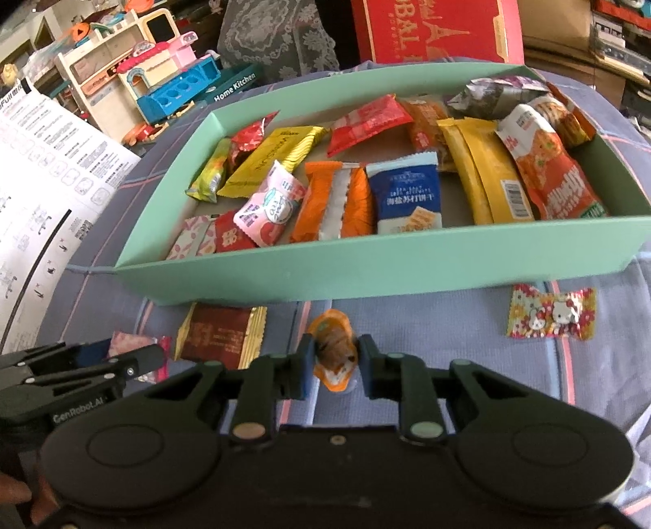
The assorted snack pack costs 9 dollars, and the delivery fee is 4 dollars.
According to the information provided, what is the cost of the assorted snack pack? 9 dollars
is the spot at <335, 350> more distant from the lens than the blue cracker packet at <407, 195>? No.
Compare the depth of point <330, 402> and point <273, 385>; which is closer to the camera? Point <273, 385>.
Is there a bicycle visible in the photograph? No, there is not.
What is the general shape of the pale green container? Rectangular with rounded corners
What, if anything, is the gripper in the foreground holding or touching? It appears to have a small orange-wrapped item between its fingertips.
